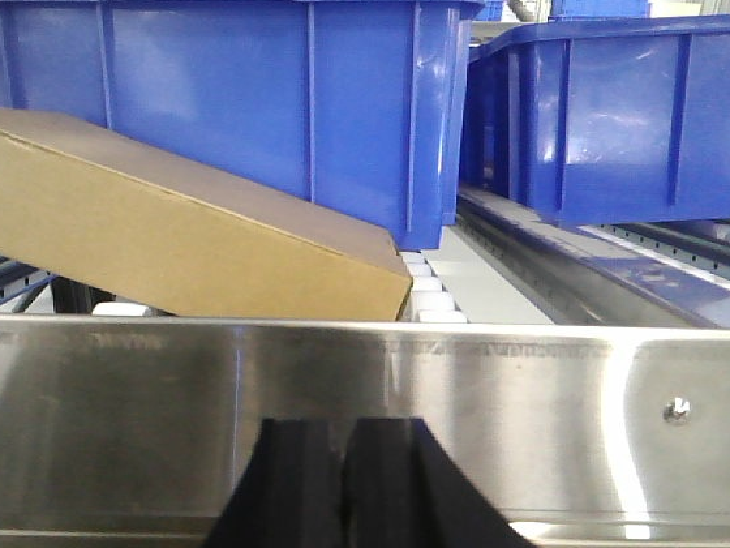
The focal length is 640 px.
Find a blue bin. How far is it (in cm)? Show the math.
Pixel: (604, 121)
Edge pixels: (604, 22), (612, 222)
Size in pixels = √((612 - 604)² + (222 - 22)²) = 200 px
Physical size ≈ 17.3 cm
Distance from the camera = focal length × physical size / size in pixels = 640 × 17.3 / 200 = 55.4 cm
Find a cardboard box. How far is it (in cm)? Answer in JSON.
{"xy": [137, 222], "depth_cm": 29.0}
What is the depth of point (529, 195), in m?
0.593
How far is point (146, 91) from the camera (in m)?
0.419
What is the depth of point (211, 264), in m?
0.291
